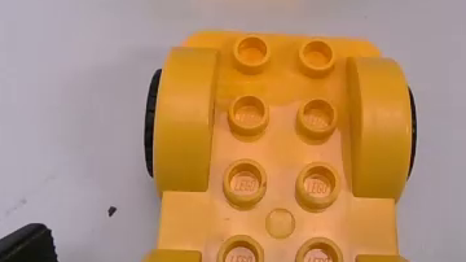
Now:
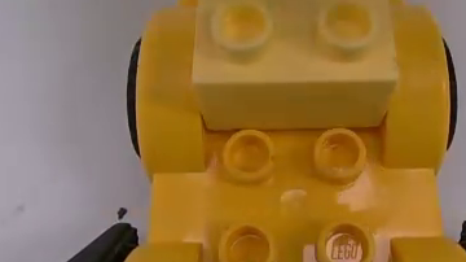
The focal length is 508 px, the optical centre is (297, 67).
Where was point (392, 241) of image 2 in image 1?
[357, 258]
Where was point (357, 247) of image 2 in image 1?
[329, 261]
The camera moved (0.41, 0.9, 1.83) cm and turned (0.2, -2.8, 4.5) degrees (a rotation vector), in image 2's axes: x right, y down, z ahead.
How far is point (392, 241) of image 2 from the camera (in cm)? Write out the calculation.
In image 1: (357, 258)
Lens distortion: small
With the camera's turn undone = (357, 258) rotated by (-0.2, 2.8, -4.5) degrees = (397, 255)
Parallax in y = 255 - 241 = 14 px
Pixels from centre = 255 - 67 = 188 px
Depth = (focal length * move down - pixels from centre * move ahead) / parallax = (508 * 0.9 - 188 * 1.83) / 14 = (457.2 - 344.04) / 14 = 113.16 / 14 = 8.1 cm
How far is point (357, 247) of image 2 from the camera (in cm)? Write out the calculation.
In image 1: (329, 261)
Lens distortion: small
With the camera's turn undone = (329, 261) rotated by (-0.2, 2.8, -4.5) degrees = (369, 260)
Parallax in y = 260 - 247 = 13 px
Pixels from centre = 260 - 67 = 193 px
Depth = (focal length * move down - pixels from centre * move ahead) / parallax = (508 * 0.9 - 193 * 1.83) / 13 = (457.2 - 353.19) / 13 = 104.01 / 13 = 8.0 cm
